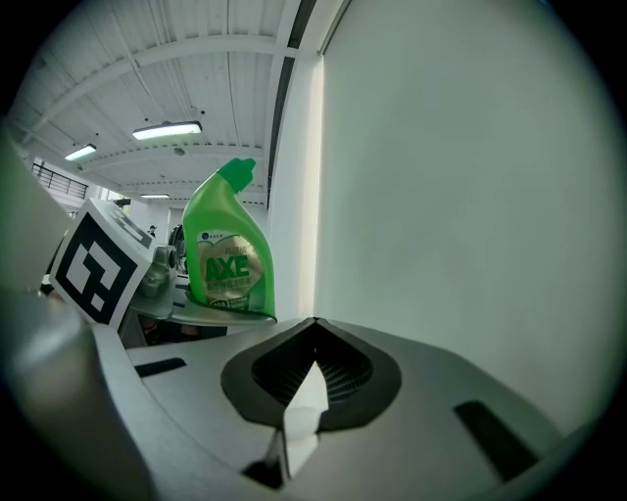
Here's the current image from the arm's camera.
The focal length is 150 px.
> Estimate the real-world distance between the surface at (406, 219) and the surface at (369, 186). No need to be exact.
I'd say 119 millimeters.
> From the camera's point of view, is the surface at (235, 118) more than 810 millimeters away? (Y/N)
Y
> Find the depth of the surface at (259, 142). No need to be exact.
It's 2164 millimeters away.
> Tell which is farther away: the surface at (262, 172) or the surface at (406, 219).
Farther: the surface at (262, 172)
> How far from the surface at (235, 118) is the surface at (262, 172)? No need to be exact.
Just about 1574 millimeters.
> how far away is the surface at (348, 287) from the camera in this shot
No need to be exact.
It's about 337 millimeters away.
